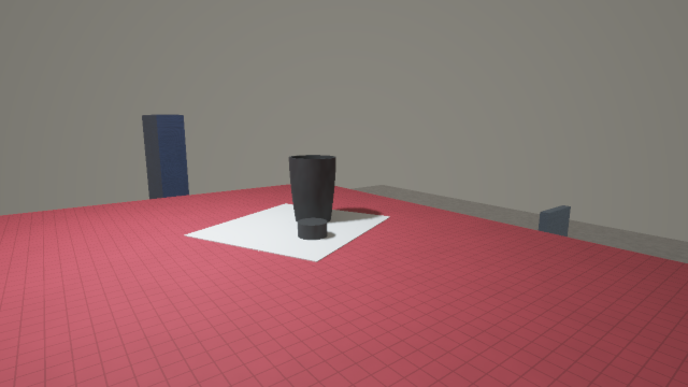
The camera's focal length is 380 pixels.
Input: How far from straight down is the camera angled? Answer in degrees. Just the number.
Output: 79
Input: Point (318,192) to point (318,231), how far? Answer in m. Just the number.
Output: 0.105
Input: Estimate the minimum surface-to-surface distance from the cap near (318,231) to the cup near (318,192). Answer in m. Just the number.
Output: 0.045
